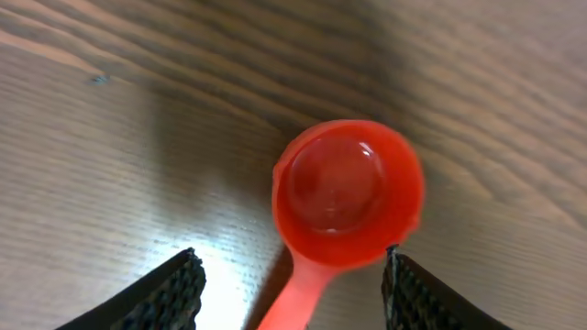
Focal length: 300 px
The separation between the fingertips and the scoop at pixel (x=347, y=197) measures 6.7 cm.
